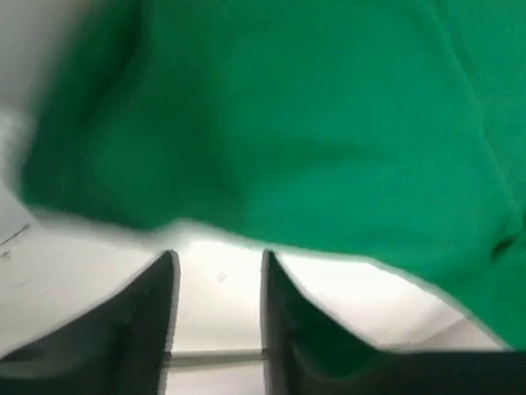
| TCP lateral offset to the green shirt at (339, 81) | right 3.9 cm |
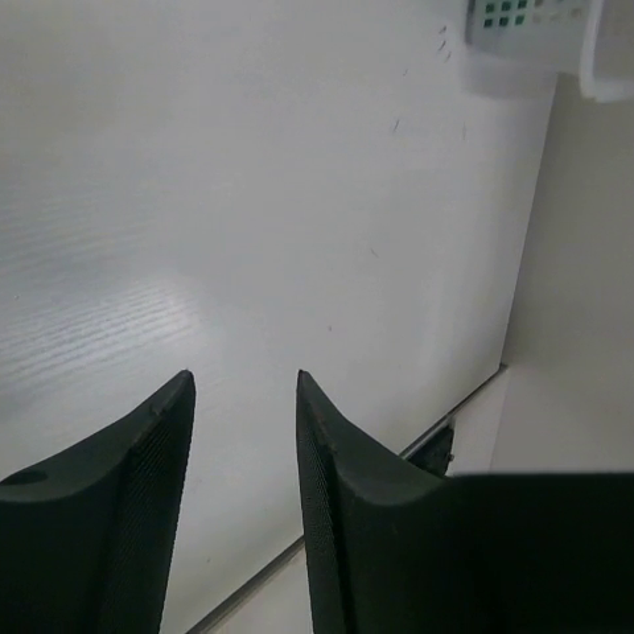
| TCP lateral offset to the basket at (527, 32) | right 20.2 cm |
